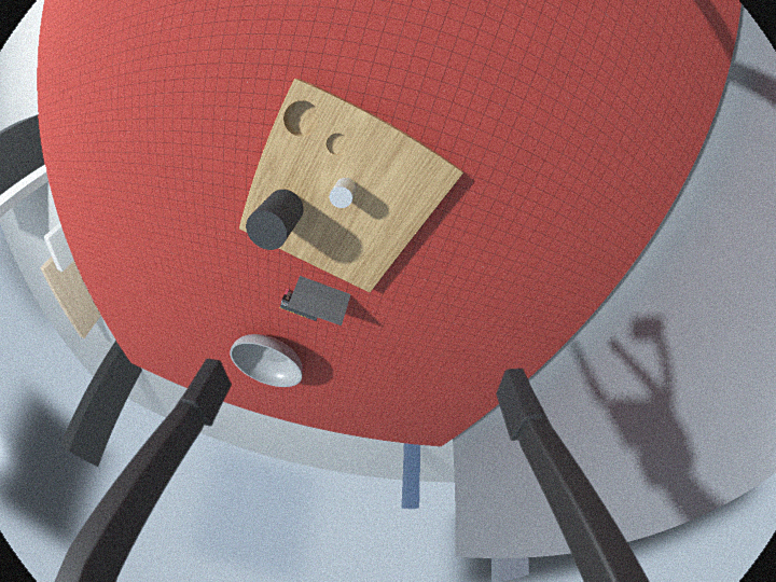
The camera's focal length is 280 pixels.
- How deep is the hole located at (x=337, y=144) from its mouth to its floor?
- 5 mm
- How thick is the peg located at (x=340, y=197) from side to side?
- 23 mm
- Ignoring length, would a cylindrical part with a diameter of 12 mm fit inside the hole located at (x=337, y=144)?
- Yes
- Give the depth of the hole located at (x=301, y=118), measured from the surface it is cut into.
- 12 mm
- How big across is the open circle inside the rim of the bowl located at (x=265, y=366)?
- 142 mm
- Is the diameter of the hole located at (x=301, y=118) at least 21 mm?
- Yes
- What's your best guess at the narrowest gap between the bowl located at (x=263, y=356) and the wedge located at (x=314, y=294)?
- 125 mm
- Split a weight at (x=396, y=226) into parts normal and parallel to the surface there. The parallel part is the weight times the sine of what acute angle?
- 0°
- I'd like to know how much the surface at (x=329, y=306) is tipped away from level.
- 70°
